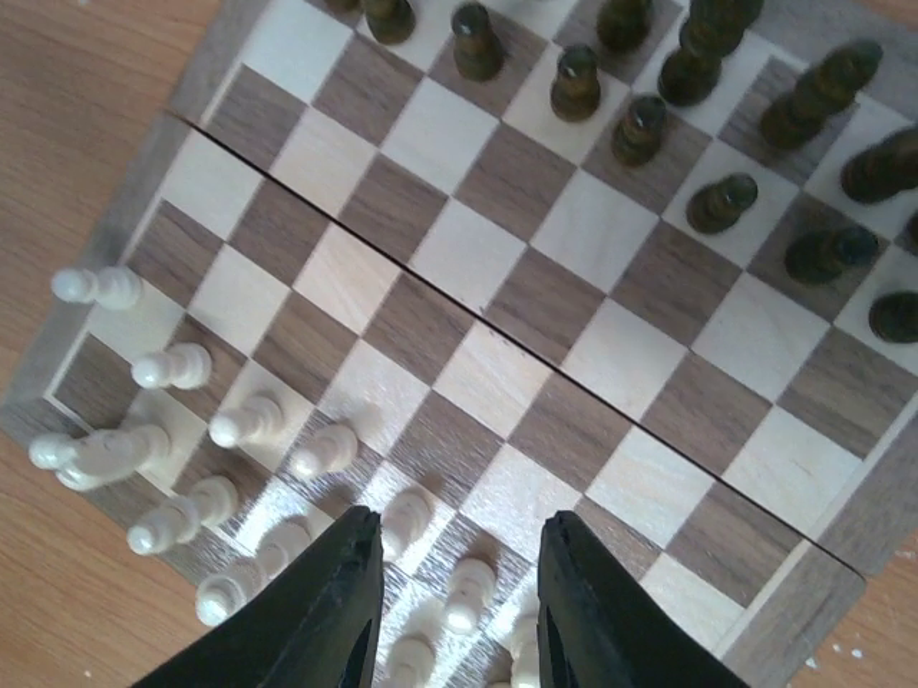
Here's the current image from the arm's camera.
> Would the dark square near x=674, y=285 remain out ahead of the end effector after it moves 20 cm forward?
No.
> Aligning with the dark square near x=674, y=285. Lateral correction? Vertical correction in cm?
6.6 cm right, then 0.6 cm up.
> How far across, left or right, is the pale pawn near x=112, y=287 from the jaws in cm?
12.6 cm left.
> Estimate how much forward motion is left before the fingertips come level with the pale pawn near x=112, y=287. (Unit: cm)
Approx. 11.3 cm.
